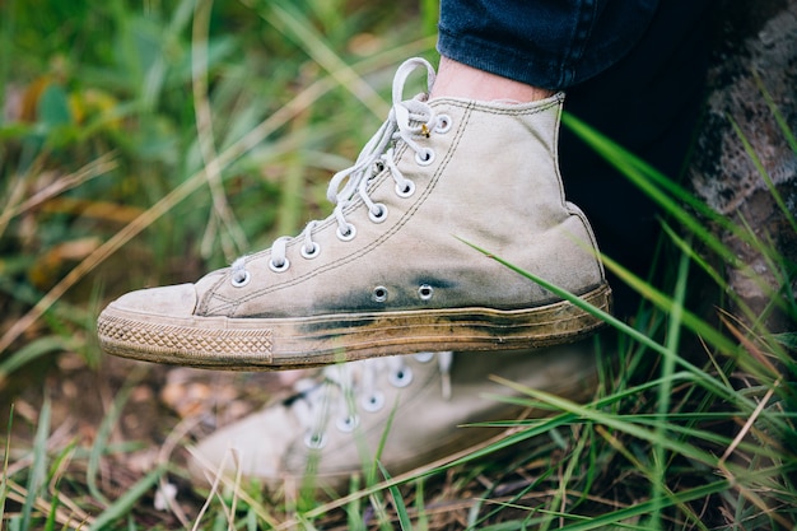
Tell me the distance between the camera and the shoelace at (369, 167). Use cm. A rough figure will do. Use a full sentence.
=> As far as I can tell, the shoelace at (369, 167) is 60 centimeters from the camera.
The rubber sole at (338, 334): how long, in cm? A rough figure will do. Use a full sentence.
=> Taking its longest dimension, the rubber sole at (338, 334) measures about 28 centimeters.
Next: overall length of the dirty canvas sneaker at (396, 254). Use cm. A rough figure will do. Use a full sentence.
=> At its longest, the dirty canvas sneaker at (396, 254) measures roughly 26 centimeters.
